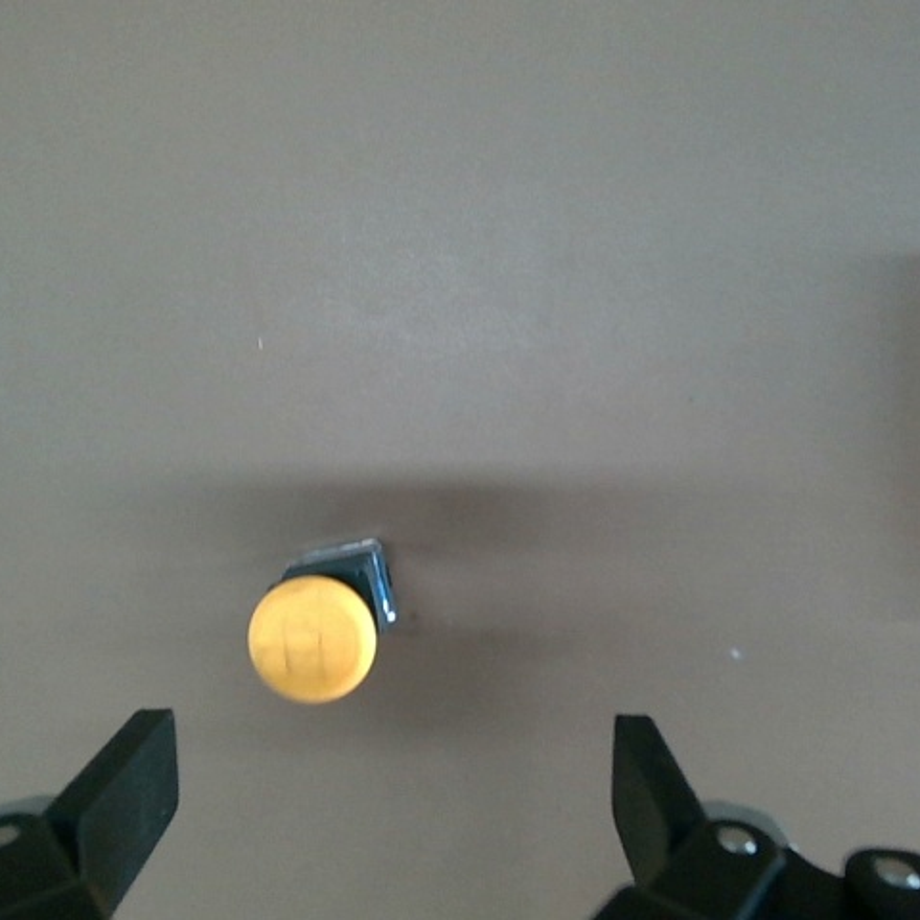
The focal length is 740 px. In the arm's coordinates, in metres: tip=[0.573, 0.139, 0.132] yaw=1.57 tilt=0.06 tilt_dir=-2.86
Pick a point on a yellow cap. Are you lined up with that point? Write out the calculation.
Yellow cap: pixel (313, 641)
Spot straight below the gripper: (427, 591)
Error right in the image ~ -0.031 m
Error up in the image ~ 0.004 m
Image right, in the arm's axes = (cos(yaw), sin(yaw)) = (cos(1.57), sin(1.57)) = (0.001, 1.000)
Image up, in the arm's axes = (-sin(yaw), cos(yaw)) = (-1.000, 0.001)
Move = error right * image right + error up * image up = -0.031 * (0.001, 1.000) + 0.004 * (-1.000, 0.001) = (-0.004, -0.031) m
New position = tip + move = (0.573, 0.139) + (-0.004, -0.031) = (0.569, 0.108) m
Length of the move = sqrt((-0.004)**2 + (-0.031)**2) = 0.031 m
Lined up (within 0.02 m)? 0.031 >= 0.02, so no
